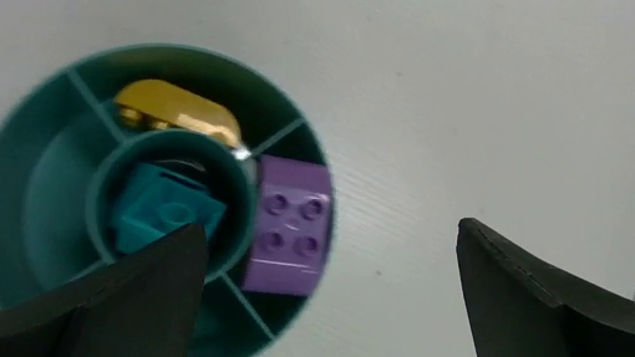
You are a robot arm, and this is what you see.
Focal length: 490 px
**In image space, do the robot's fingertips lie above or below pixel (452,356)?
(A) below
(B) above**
(B) above

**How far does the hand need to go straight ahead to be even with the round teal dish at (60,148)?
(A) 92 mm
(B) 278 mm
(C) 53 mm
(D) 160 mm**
(A) 92 mm

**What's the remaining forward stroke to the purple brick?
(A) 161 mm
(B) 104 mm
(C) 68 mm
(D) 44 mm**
(D) 44 mm

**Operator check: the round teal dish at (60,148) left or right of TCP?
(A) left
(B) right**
(A) left

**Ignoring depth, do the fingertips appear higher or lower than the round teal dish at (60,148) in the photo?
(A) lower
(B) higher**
(A) lower

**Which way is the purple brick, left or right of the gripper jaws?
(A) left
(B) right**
(A) left

